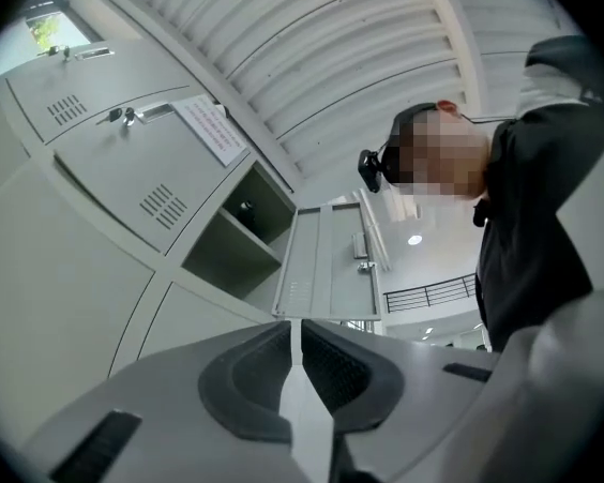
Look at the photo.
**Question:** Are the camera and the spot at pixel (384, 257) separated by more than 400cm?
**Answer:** Yes

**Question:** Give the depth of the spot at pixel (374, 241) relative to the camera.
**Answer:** About 536cm

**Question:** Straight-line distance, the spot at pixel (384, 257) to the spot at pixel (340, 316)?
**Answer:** About 641cm

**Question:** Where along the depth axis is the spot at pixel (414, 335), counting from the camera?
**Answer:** About 549cm

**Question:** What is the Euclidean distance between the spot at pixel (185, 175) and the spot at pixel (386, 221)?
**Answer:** About 552cm

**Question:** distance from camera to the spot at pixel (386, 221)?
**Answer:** About 491cm

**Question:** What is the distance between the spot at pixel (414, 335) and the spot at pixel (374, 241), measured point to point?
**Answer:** About 460cm

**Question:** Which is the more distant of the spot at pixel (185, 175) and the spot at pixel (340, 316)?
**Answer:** The spot at pixel (340, 316)

